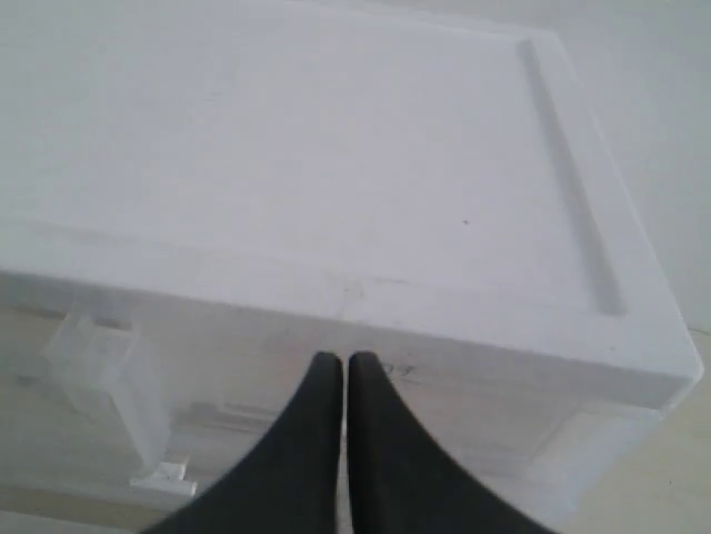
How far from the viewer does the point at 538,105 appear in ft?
0.827

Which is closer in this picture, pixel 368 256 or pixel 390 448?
pixel 390 448

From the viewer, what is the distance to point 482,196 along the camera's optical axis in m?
0.200

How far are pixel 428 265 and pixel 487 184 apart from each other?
0.051 metres

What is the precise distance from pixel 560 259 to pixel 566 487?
0.821ft

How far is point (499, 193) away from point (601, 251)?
41 mm

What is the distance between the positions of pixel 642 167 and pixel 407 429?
0.371 metres

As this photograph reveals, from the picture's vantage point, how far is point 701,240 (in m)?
0.415

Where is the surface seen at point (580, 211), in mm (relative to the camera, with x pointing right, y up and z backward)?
(80, 11, -195)

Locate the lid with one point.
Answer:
(279, 146)

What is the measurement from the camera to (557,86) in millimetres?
264

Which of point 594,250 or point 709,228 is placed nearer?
point 594,250

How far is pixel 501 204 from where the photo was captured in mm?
197

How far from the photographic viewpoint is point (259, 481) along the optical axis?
0.228 ft

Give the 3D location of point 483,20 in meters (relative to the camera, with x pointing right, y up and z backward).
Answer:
(0.082, 0.141, -0.348)

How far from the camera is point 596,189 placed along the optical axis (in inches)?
8.07

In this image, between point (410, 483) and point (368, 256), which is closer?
point (410, 483)

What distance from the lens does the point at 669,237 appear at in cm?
42.1
